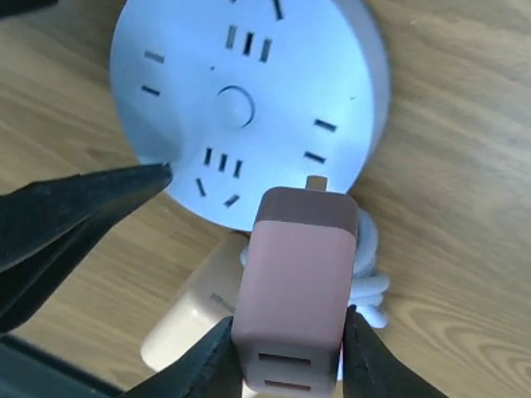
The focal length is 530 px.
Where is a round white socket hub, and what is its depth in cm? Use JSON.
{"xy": [250, 71], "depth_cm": 18.0}
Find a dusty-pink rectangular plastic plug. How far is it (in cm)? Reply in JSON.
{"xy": [296, 287], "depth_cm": 12.6}
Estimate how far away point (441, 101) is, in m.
0.20
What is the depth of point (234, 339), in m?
0.12
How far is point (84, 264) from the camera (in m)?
0.31
